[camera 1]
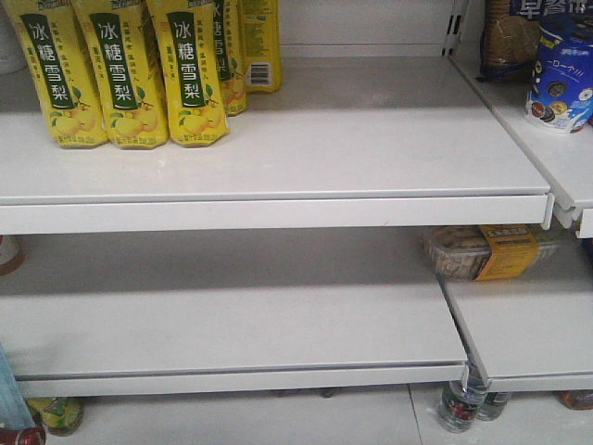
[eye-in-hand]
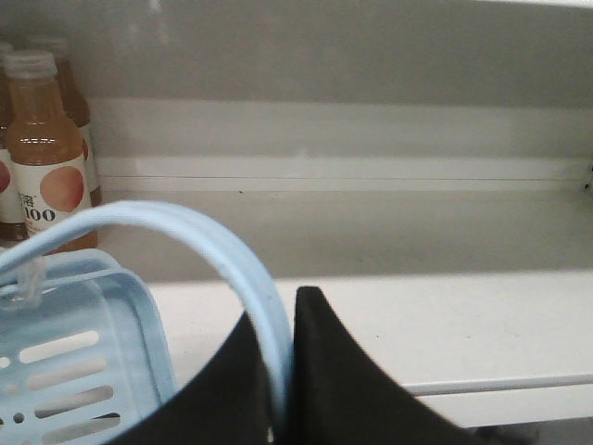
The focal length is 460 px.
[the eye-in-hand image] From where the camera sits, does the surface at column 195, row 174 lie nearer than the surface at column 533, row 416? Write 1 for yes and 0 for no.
0
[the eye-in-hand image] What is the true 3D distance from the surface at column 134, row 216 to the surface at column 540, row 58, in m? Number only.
0.636
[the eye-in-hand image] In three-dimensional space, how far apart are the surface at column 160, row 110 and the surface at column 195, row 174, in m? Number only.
0.097
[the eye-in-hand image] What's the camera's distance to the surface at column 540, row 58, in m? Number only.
0.600
